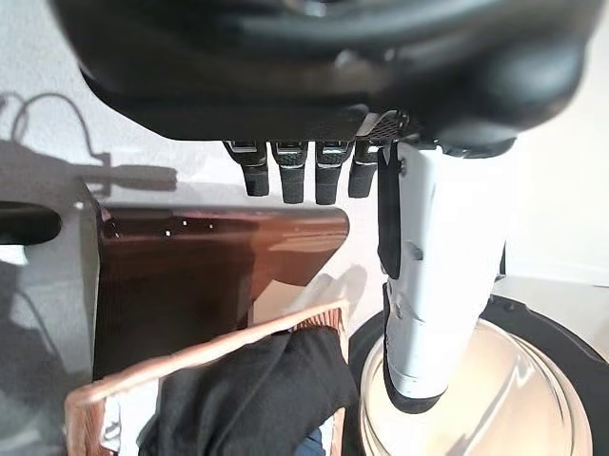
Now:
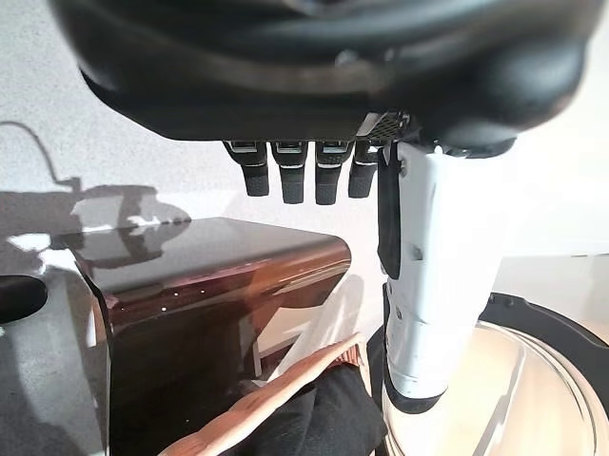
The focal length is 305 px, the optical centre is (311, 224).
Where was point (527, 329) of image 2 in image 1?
[524, 334]
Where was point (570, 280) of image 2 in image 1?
[585, 308]
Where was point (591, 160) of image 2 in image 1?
out of view
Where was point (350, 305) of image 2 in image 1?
[350, 294]
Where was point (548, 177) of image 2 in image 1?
[578, 199]
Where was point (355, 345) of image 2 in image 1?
[337, 309]
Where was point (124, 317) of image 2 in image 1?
[116, 230]
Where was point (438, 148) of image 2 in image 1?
on the gripper
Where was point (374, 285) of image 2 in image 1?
[377, 280]
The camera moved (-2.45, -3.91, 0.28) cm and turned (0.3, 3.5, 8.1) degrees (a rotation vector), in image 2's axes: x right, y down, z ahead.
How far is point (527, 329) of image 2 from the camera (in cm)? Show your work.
Match in image 1: (524, 334)
Lens distortion: small
Without the rotation = (524, 334) rotated by (-0.3, -3.5, -8.1) degrees = (510, 303)
Shift in y = 303 − 329 = -26 px
Pixels from centre = 303 − 224 = 79 px
Depth = (focal length × move down − pixels from centre × move ahead) / shift = (305 × (-3.91) − 79 × 0.28) / (-26) = (-1192.55 − 22.12) / (-26) = -1214.67 / (-26) = 46.7 cm
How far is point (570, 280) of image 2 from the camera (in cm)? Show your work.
Match in image 1: (585, 308)
Lens distortion: small
Without the rotation = (585, 308) rotated by (-0.3, -3.5, -8.1) degrees = (562, 269)
Shift in y = 269 − 280 = -11 px
Pixels from centre = 269 − 224 = 45 px
Depth = (focal length × move down − pixels from centre × move ahead) / shift = (305 × (-3.91) − 45 × 0.28) / (-11) = (-1192.55 − 12.6) / (-11) = -1205.15 / (-11) = 109.6 cm
